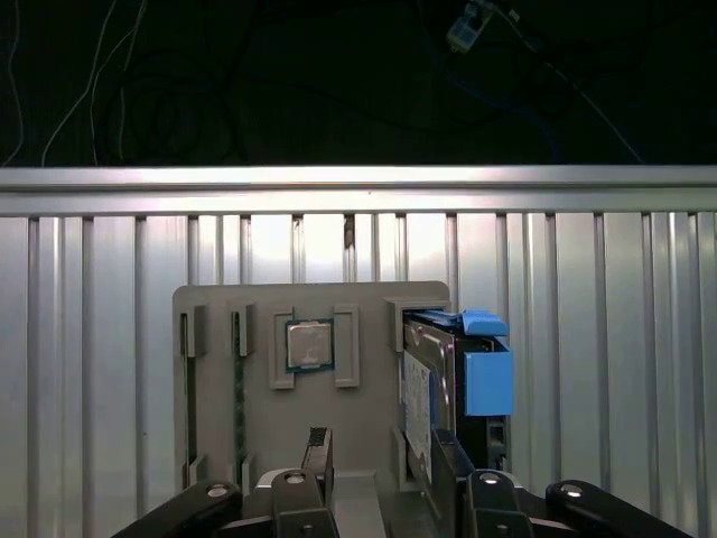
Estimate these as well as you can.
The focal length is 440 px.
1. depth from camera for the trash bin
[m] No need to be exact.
No trash bin visible
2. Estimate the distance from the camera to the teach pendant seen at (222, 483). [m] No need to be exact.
Not visible
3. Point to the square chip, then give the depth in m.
(309, 344), 0.32 meters
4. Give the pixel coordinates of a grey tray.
(372, 337)
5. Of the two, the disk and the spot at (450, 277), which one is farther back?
spot at (450, 277)
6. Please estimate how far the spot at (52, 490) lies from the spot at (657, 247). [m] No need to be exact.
0.51
